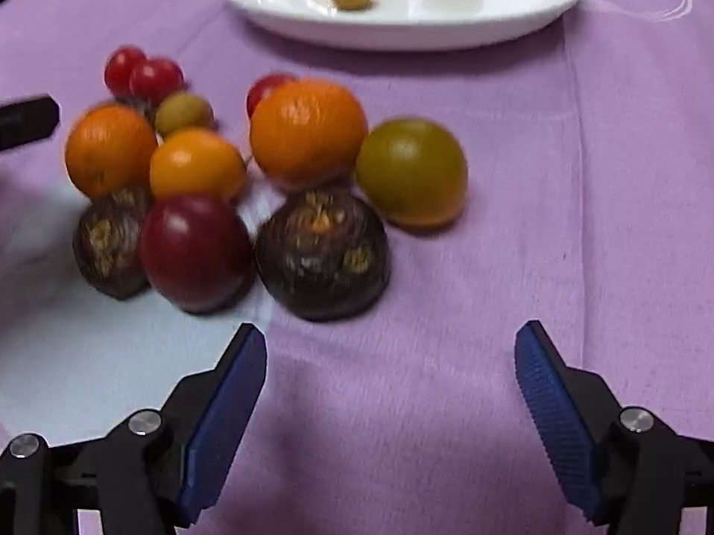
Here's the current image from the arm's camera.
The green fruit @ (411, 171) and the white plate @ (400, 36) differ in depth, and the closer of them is the green fruit.
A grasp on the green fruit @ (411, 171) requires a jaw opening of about 3.9 cm.
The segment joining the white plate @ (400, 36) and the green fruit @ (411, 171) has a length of 9.3 cm.
